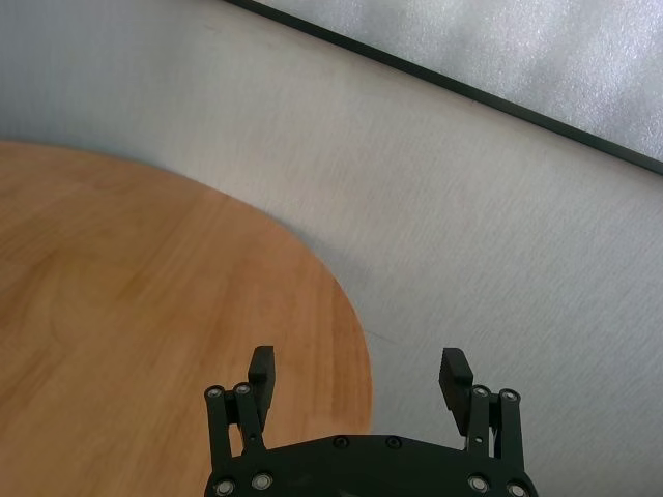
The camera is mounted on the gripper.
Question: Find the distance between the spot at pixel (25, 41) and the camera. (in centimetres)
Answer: Somewhere near 58.5 centimetres.

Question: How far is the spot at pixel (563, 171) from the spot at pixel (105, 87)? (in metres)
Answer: Best guess: 0.620 metres.

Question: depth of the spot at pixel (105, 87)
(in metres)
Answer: Roughly 0.581 metres.

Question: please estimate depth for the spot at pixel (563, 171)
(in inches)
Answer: Its depth is about 18.5 inches.

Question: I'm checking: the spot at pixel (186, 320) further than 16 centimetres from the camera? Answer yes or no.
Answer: Yes.

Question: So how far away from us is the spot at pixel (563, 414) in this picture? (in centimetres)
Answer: Looks like 59.6 centimetres.

